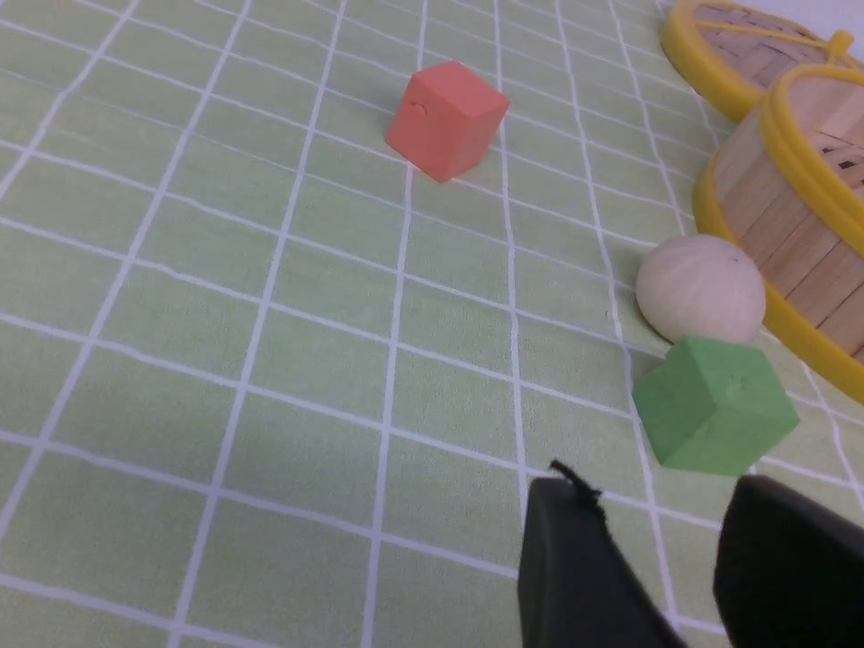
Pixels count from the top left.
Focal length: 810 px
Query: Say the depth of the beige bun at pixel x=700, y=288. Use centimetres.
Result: 32 cm.
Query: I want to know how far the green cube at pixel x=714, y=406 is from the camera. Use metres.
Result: About 0.27 m.
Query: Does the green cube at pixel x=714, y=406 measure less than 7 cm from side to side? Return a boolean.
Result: True
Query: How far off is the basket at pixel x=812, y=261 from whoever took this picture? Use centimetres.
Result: The basket at pixel x=812, y=261 sits about 35 cm away.
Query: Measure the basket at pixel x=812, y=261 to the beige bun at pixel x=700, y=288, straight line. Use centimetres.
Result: Best guess: 7 cm.
